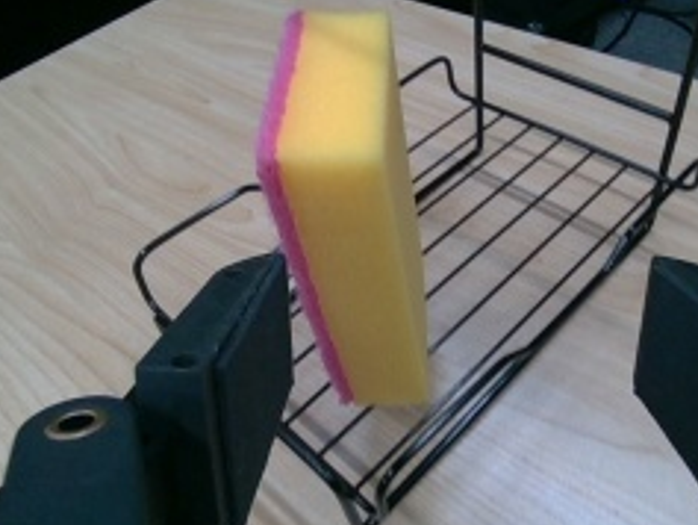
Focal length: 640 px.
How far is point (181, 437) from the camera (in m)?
0.072
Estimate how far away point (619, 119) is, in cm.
36.9
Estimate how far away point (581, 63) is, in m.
0.411
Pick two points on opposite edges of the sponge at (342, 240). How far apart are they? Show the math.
Real size: about 12.0 cm
Opposite edges: (312, 14), (365, 402)
Apparent size = sqrt((365 - 312)^2 + (402 - 14)^2) = 392 px
